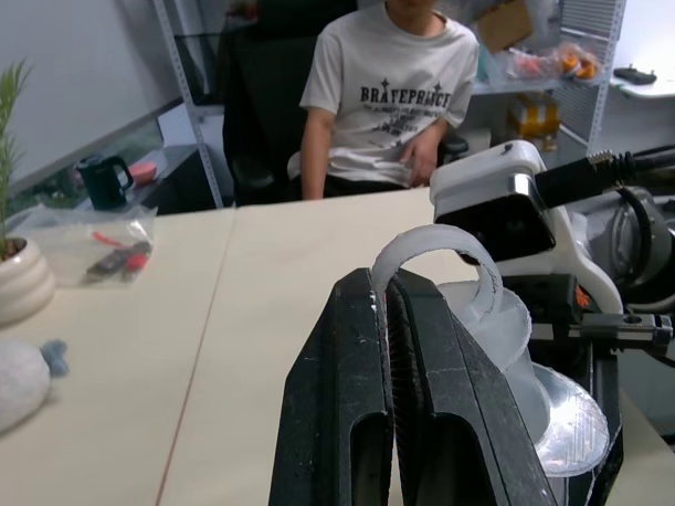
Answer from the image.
From the camera's point of view, is the spot at pixel [446, 241] more than 0.04 m away? Answer: yes
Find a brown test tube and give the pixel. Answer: no brown test tube in view
